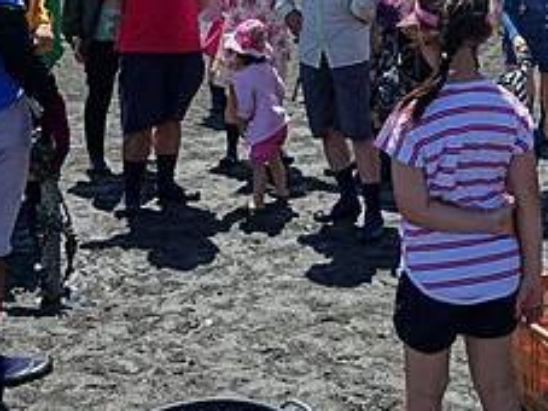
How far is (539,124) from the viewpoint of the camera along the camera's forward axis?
8.38 meters

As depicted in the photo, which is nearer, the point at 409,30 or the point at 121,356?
the point at 409,30

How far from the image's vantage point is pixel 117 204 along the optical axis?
773cm

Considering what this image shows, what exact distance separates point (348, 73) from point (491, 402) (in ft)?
11.7

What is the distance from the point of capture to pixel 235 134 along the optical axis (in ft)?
28.9

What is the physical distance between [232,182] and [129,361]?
3.28 meters

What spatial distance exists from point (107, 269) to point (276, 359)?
1.71m

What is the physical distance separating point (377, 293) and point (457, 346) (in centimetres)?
78

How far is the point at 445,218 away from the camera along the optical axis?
3.08 meters

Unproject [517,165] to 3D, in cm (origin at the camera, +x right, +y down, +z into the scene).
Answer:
(78, -12, 308)

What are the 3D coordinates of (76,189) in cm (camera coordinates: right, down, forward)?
(-156, -14, 817)

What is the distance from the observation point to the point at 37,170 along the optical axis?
497 centimetres

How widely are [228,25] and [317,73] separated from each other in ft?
7.54

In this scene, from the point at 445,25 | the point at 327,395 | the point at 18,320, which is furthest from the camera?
the point at 18,320

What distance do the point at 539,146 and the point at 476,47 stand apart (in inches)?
214

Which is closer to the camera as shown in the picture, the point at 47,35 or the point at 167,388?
the point at 167,388

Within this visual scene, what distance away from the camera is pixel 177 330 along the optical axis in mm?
5518

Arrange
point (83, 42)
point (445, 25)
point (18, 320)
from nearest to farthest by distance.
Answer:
1. point (445, 25)
2. point (18, 320)
3. point (83, 42)

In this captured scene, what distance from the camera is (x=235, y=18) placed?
28.7 ft

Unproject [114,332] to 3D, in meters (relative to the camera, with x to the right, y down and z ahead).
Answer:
(-0.83, 0.66, 5.50)

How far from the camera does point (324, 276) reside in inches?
241

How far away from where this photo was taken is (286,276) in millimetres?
6183

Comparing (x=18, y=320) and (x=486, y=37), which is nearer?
(x=486, y=37)
